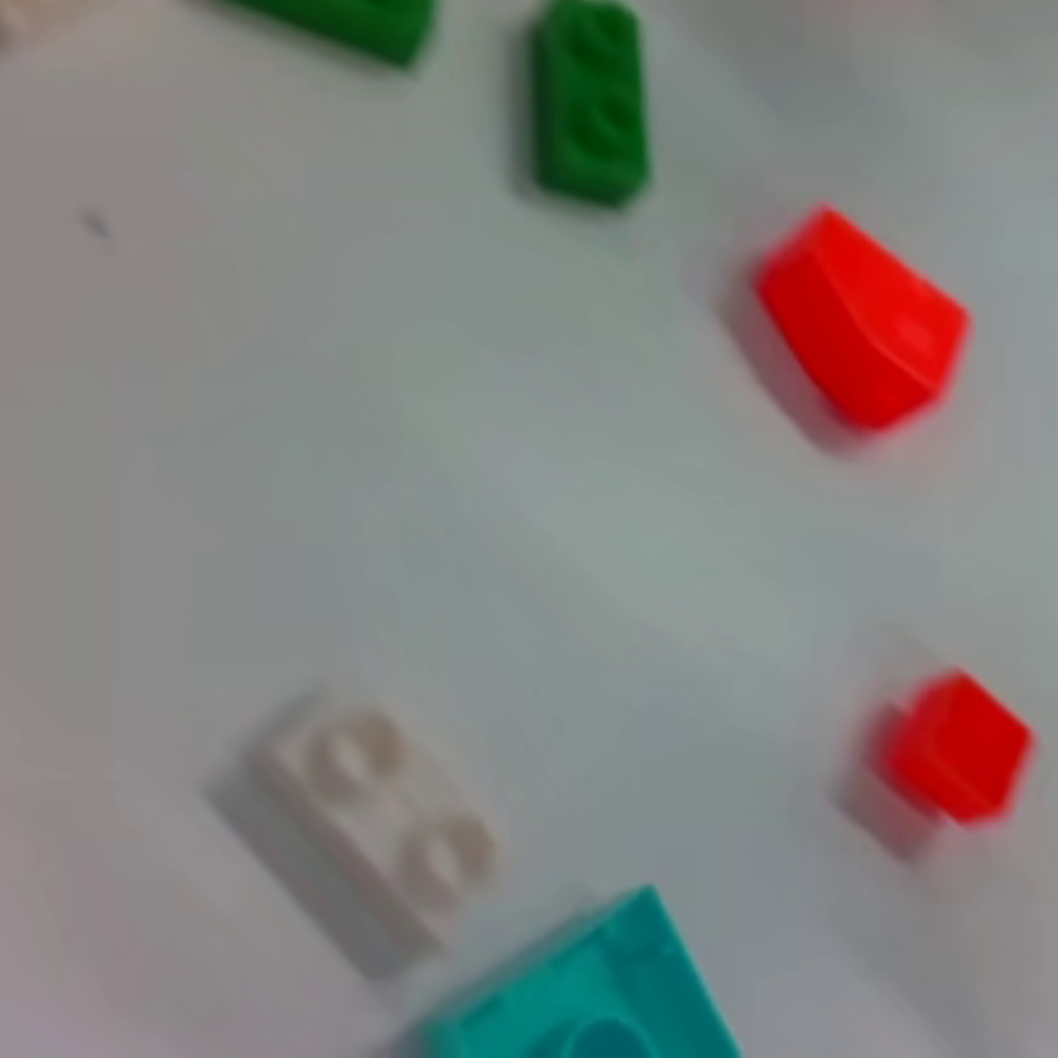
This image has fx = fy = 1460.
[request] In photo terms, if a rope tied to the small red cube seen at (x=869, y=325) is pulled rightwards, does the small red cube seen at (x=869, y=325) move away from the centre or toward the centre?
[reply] away from the centre
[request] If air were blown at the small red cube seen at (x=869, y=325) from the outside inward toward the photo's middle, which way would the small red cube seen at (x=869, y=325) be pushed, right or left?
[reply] left
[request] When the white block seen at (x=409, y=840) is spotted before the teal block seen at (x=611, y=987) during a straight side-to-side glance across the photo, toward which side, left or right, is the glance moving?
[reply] right
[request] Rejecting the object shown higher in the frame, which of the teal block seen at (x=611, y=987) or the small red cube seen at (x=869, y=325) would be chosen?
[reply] the teal block
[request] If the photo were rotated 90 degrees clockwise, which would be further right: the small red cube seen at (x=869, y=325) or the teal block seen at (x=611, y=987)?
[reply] the small red cube
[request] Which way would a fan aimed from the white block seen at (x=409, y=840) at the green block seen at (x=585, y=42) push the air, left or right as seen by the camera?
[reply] right
